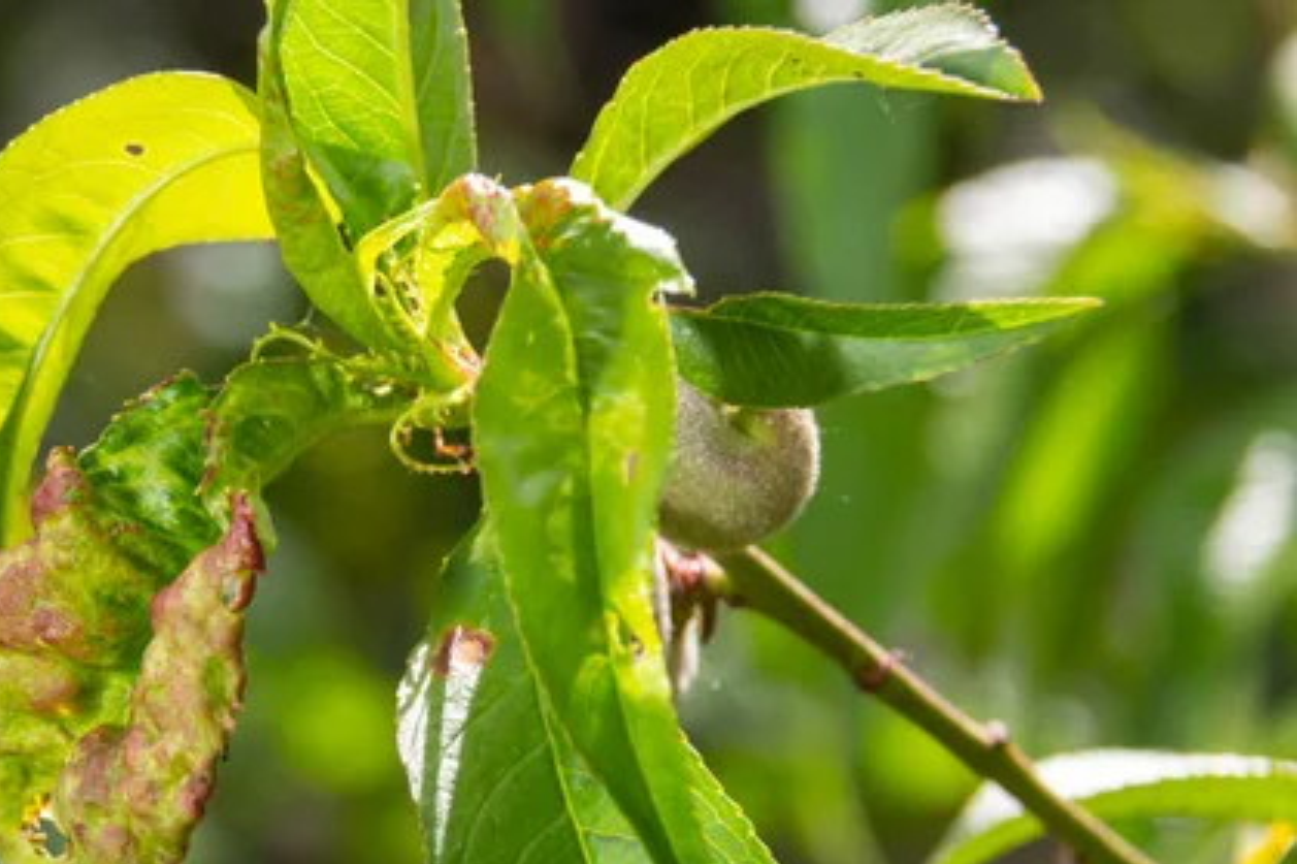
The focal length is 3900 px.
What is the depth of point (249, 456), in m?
0.39
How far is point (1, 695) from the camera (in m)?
0.39
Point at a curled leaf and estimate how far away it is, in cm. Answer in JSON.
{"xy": [137, 757], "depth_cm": 36.7}
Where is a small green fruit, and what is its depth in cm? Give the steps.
Pixel: (738, 472)
Edges: (660, 528), (812, 419)
Apparent span = √((812 − 660)² + (528 − 419)²) = 187 px
True span ≈ 1.9 cm
Distance = focal length × true span ÷ apparent span = 3900 × 1.9 ÷ 187 = 39.6 cm
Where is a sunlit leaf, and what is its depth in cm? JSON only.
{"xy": [592, 506], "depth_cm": 34.9}
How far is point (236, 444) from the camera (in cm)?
38.9
